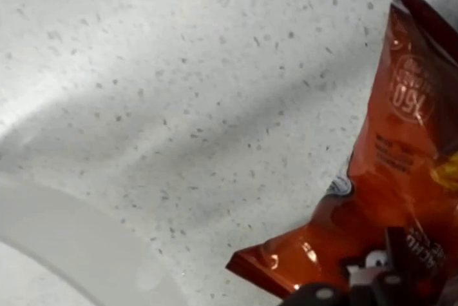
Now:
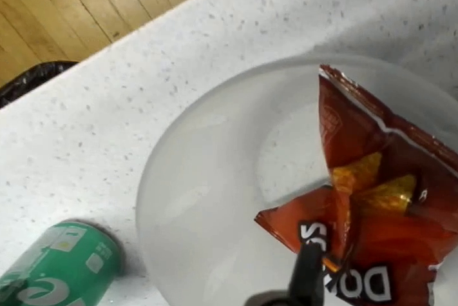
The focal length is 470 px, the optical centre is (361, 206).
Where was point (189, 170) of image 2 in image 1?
out of view
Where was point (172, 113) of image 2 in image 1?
out of view
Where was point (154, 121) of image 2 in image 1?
out of view
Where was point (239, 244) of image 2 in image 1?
out of view
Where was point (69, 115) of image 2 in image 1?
out of view
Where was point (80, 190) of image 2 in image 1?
out of view
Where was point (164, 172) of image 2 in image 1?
out of view
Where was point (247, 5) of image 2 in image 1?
out of view
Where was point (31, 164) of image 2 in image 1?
out of view
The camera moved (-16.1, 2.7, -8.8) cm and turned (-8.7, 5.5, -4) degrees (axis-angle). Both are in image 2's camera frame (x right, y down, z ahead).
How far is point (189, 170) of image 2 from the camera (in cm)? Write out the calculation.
In image 1: out of view, so can't triangulate
Estimated depth ≈ 27.1 cm
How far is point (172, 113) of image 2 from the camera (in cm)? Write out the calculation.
In image 1: out of view, so can't triangulate
Estimated depth ≈ 30.4 cm
